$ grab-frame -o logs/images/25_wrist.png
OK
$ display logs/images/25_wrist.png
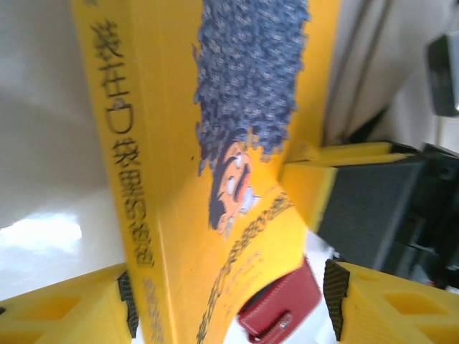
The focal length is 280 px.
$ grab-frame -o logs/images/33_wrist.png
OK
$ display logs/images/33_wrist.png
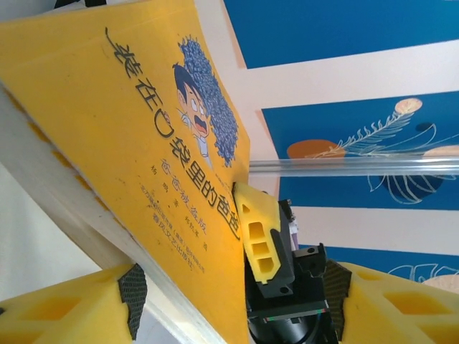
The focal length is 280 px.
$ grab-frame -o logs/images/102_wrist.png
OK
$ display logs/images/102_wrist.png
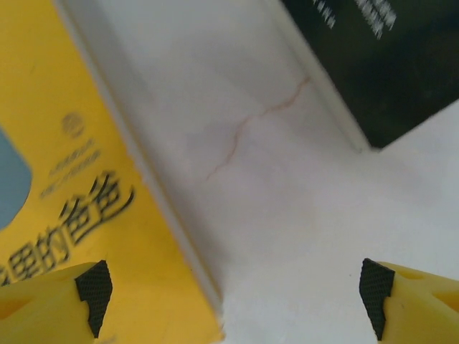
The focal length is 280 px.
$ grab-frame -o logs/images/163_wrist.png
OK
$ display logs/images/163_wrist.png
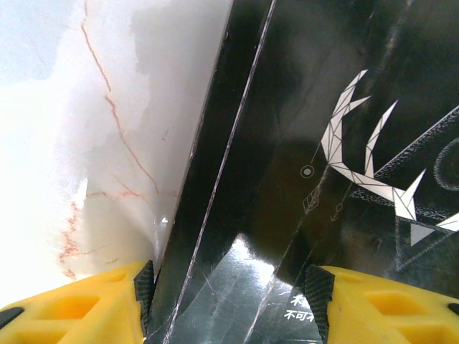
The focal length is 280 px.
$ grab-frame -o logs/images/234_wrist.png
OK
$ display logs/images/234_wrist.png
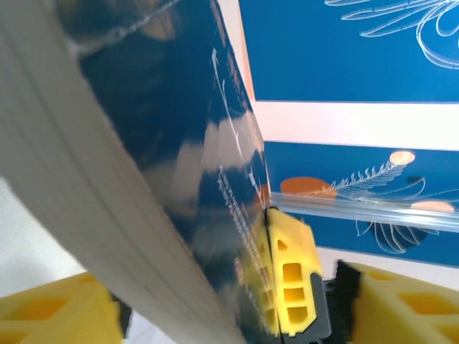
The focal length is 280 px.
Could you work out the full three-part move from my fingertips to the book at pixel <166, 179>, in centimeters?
Left 1.2 cm; up 5.0 cm; back 2.7 cm.
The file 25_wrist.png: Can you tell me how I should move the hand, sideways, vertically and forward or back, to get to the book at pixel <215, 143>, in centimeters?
Left 0.7 cm; up 3.6 cm; forward 3.0 cm.
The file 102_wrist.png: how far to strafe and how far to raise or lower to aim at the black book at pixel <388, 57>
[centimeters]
Right 6.4 cm; up 6.4 cm.
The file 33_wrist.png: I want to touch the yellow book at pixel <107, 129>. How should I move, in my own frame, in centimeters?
Left 3.8 cm; up 4.7 cm; forward 1.2 cm.
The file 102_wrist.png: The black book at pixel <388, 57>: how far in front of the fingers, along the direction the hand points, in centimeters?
5.8 cm.
